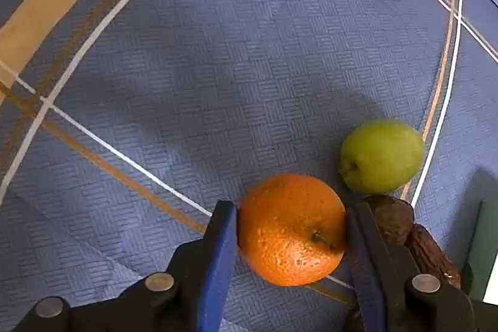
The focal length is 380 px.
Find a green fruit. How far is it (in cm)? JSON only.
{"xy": [381, 155], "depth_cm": 17.8}
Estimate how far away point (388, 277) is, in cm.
8.0
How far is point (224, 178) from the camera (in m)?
0.172
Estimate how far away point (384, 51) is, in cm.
23.4
